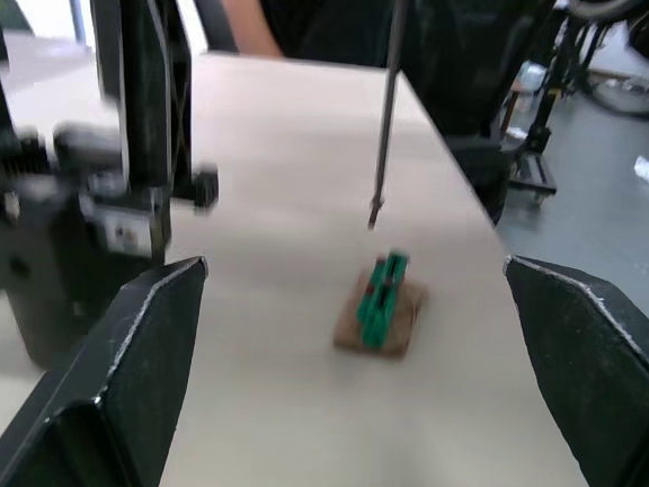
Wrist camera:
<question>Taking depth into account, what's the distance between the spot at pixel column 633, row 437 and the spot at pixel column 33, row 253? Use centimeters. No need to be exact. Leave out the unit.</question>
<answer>12</answer>
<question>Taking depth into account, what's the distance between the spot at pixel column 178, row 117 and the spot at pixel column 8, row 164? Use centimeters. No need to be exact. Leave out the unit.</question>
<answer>6</answer>
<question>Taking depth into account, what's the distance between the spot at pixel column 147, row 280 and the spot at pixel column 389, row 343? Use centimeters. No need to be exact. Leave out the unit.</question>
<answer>10</answer>
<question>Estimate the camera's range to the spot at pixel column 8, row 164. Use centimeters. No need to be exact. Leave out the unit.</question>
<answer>13</answer>
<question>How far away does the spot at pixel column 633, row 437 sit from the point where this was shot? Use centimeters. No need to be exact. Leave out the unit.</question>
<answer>6</answer>
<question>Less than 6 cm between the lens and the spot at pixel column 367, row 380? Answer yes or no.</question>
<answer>No</answer>
